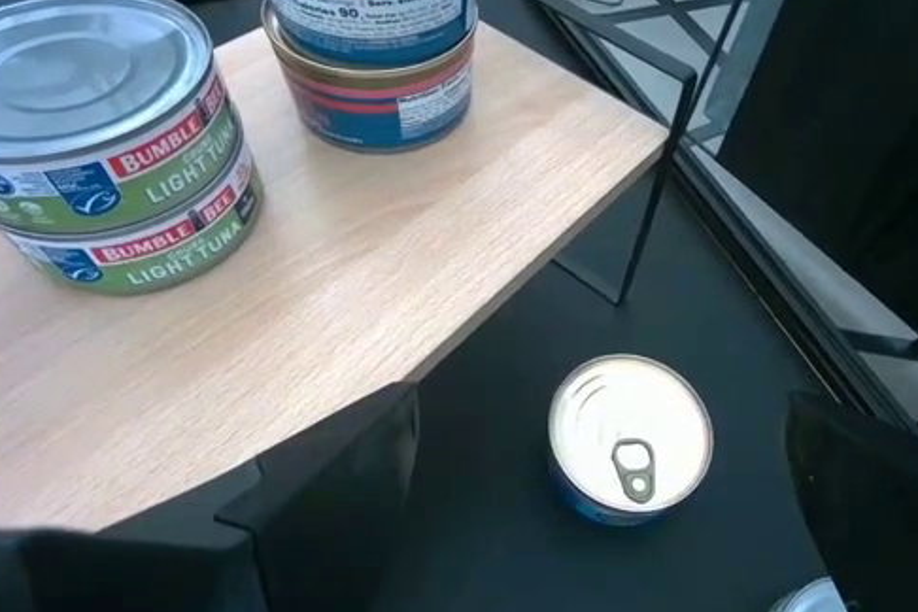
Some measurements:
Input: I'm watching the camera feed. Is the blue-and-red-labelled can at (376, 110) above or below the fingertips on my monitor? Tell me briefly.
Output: The blue-and-red-labelled can at (376, 110) appears above the fingertips in the image.
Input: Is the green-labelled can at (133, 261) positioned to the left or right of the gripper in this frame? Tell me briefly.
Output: Looks like left.
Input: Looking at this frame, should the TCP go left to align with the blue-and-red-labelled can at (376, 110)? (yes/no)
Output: yes
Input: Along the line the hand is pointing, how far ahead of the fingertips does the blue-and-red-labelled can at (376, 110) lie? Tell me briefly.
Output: The blue-and-red-labelled can at (376, 110): 15.6 cm.
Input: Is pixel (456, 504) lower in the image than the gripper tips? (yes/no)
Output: Yes.
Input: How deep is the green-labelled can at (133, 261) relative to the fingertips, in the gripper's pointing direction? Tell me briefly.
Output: Roughly 9.5 cm.
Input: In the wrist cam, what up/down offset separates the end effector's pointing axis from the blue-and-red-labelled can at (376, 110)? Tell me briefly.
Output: Looks like 4.4 cm up.
